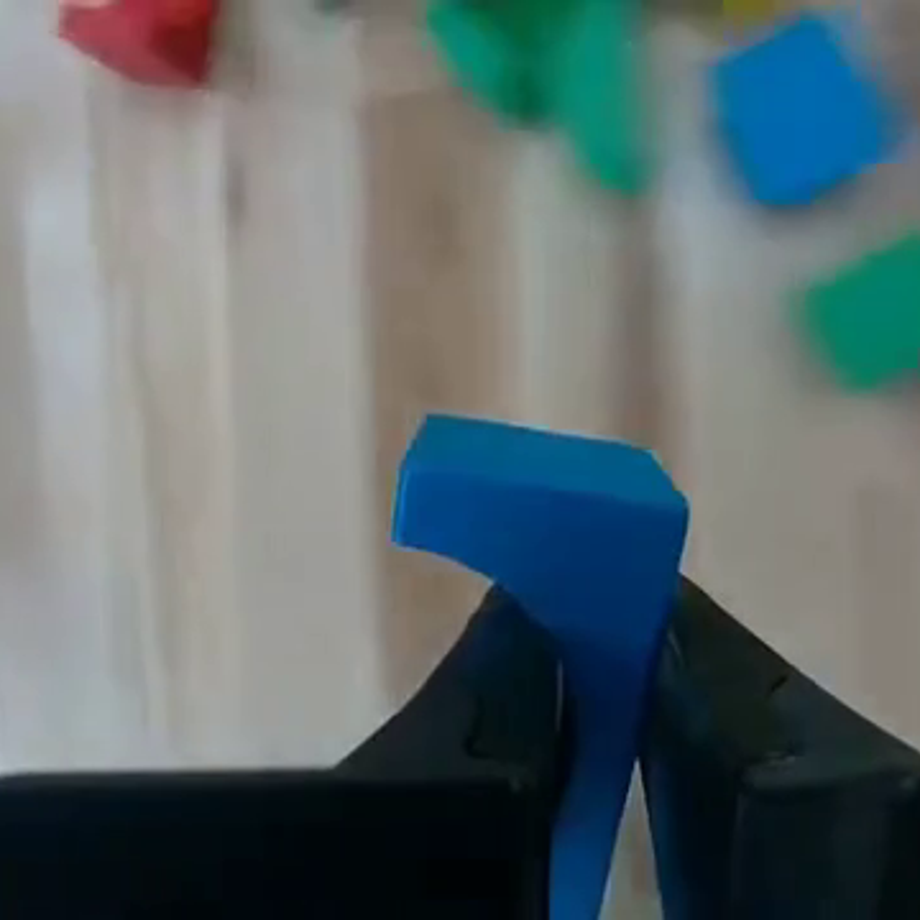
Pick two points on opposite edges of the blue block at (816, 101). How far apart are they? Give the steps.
Physical size ~ 3.6 cm
Edges: (729, 152), (868, 72)
Size in pixels = sqrt((868 - 729)**2 + (152 - 72)**2) = 160 px
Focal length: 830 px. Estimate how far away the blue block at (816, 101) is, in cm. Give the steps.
Depth = focal length * physical size / size in pixels = 830 * 3.6 / 160 = 18.7 cm
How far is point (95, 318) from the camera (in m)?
0.258
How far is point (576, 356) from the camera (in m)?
0.231
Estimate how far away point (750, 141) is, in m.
0.200
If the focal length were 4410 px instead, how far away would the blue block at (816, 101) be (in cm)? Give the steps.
Depth = focal length * physical size / size in pixels = 4410 * 3.6 / 160 = 99.2 cm
